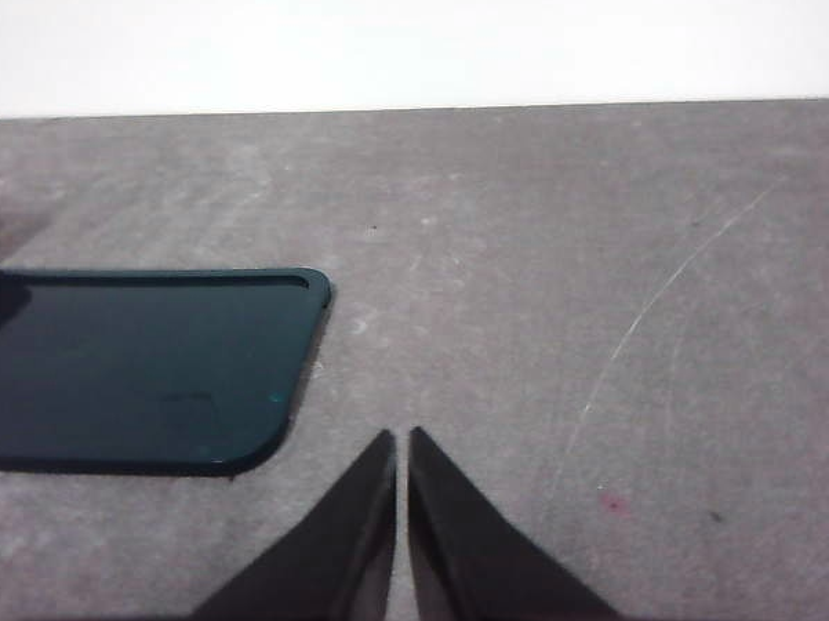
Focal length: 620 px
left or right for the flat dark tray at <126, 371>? left
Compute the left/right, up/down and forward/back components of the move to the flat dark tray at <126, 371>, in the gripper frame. 5.7 inches left, 3.2 inches down, 7.5 inches forward
